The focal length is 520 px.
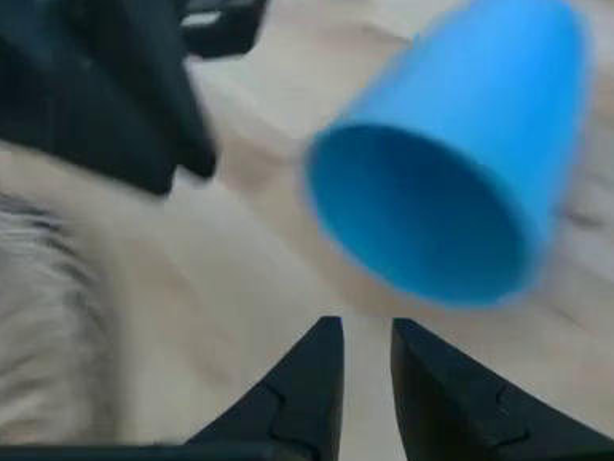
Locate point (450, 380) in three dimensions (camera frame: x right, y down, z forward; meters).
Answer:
(0.021, 0.022, 0.075)

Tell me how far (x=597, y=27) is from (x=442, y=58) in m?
0.141

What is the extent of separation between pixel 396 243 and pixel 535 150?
53 millimetres

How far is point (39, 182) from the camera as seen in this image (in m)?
0.313

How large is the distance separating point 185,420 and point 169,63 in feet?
0.389

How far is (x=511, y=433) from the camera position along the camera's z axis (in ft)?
0.195

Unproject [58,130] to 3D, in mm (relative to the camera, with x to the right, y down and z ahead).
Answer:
(-55, -22, 115)

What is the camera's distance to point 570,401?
0.142 m

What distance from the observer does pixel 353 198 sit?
0.161 meters

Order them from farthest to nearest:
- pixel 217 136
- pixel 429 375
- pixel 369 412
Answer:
pixel 217 136, pixel 369 412, pixel 429 375

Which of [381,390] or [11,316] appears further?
[11,316]

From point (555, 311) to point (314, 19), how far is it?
0.235m

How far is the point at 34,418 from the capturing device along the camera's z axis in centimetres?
20.1

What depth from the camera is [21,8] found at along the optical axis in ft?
0.391

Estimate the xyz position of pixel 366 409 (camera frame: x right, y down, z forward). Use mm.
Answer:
(19, 56, 160)

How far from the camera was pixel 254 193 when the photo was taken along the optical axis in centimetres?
24.0

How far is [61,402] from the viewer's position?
0.201m

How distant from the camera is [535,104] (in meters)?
0.131

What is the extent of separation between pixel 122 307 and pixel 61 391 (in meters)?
0.041

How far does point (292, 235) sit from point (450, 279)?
0.266 feet

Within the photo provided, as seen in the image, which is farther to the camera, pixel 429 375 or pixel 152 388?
pixel 152 388

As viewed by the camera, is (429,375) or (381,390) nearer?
(429,375)

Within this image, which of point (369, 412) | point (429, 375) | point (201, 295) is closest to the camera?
point (429, 375)
